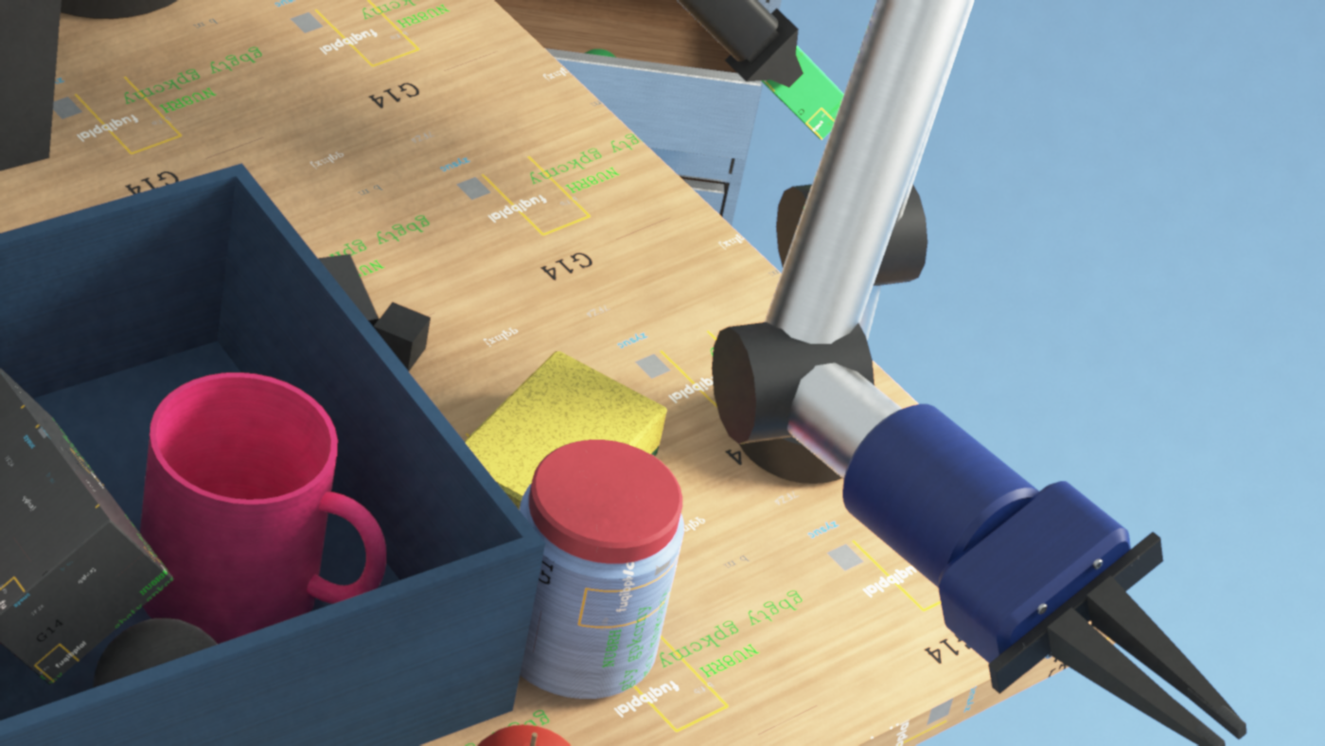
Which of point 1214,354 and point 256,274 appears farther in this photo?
point 1214,354

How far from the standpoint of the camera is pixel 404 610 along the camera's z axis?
2014 mm

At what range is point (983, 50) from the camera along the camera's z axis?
4076 millimetres

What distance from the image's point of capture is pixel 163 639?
2028 mm

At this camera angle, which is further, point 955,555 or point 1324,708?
point 1324,708

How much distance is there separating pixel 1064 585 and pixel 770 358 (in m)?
0.19

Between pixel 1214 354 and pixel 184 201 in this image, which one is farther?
pixel 1214 354

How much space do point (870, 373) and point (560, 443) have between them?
253mm

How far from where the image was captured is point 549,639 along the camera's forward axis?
6.908ft

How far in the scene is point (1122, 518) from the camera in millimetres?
3633

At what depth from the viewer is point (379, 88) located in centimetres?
245.9

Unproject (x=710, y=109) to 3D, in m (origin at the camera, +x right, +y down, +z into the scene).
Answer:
(0.040, -0.219, 3.547)

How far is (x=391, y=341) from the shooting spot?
2.28m

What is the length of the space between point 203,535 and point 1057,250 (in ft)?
6.27

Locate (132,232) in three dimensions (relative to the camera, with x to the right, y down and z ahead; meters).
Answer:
(-0.271, -0.072, 2.185)

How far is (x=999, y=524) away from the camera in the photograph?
6.343 feet

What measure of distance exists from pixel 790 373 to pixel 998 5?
2.17 metres

